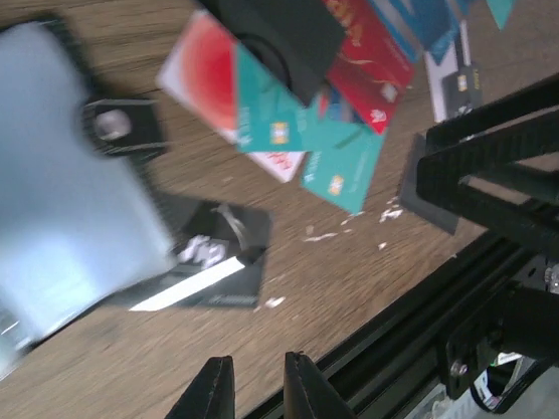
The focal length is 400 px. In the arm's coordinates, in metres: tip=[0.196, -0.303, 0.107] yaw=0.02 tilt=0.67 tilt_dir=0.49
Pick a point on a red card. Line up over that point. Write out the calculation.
Red card: at (370, 71)
Where the gripper would land: (132, 288)
Gap right in the image ≈ 0.147 m
Gap up in the image ≈ 0.111 m
Image right, in the arm's axes = (cos(yaw), sin(yaw)) = (cos(0.02), sin(0.02)) = (1.000, 0.020)
Image up, in the arm's axes = (-sin(yaw), cos(yaw)) = (-0.020, 1.000)
Move = gap right × image right + gap up × image up = 0.147 × (1.000, 0.020) + 0.111 × (-0.020, 1.000) = (0.145, 0.114) m
Target = tip + move = (0.196, -0.303) + (0.145, 0.114) = (0.341, -0.189) m
Distance to move = √(0.145² + 0.114²) = 0.184 m
Already lined up (within 0.02 m)? 0.184 ≥ 0.02, so no
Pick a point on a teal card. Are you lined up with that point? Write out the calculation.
Teal card: at (269, 116)
Where the gripper would land: (132, 288)
Gap right in the image ≈ 0.075 m
Gap up in the image ≈ 0.080 m
Image right, in the arm's axes = (cos(yaw), sin(yaw)) = (cos(0.02), sin(0.02)) = (1.000, 0.020)
Image up, in the arm's axes = (-sin(yaw), cos(yaw)) = (-0.020, 1.000)
Move = gap right × image right + gap up × image up = 0.075 × (1.000, 0.020) + 0.080 × (-0.020, 1.000) = (0.073, 0.082) m
Target = tip + move = (0.196, -0.303) + (0.073, 0.082) = (0.269, -0.221) m
Distance to move = √(0.073² + 0.082²) = 0.110 m
Lined up (within 0.02 m)? 0.110 ≥ 0.02, so no
